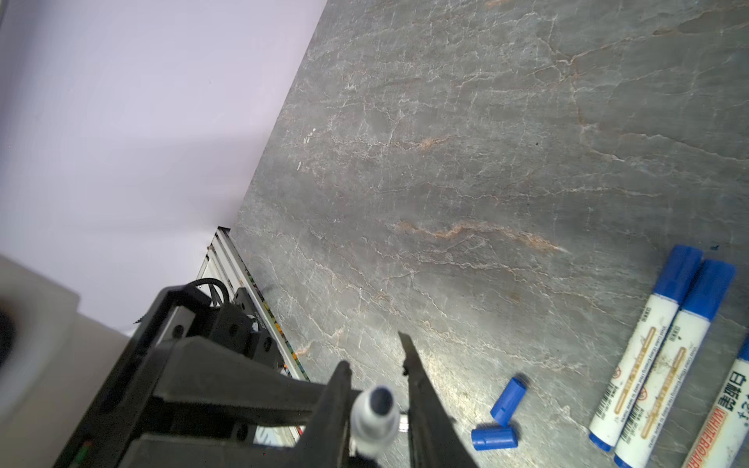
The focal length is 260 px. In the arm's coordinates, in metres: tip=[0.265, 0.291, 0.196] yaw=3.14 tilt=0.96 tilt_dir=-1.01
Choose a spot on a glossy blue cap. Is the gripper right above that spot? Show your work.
Glossy blue cap: pixel (599, 442)
Where the gripper would land: (501, 337)
Offset right in the image ≈ 0.056 m
Offset up in the image ≈ -0.060 m
Image right, in the arm's axes = (cos(yaw), sin(yaw)) = (cos(3.14), sin(3.14)) = (-1.000, 0.002)
Image up, in the arm's axes = (-sin(yaw), cos(yaw)) = (-0.002, -1.000)
Move = offset right × image right + offset up × image up = 0.056 × (-1.000, 0.002) + (-0.060) × (-0.002, -1.000) = (-0.056, 0.060) m
Target = tip + move = (0.265, 0.291) + (-0.056, 0.060) = (0.209, 0.351) m
Distance to move = √((-0.056)² + 0.060²) = 0.082 m
Lined up (within 0.02 m)? 0.082 ≥ 0.02, so no
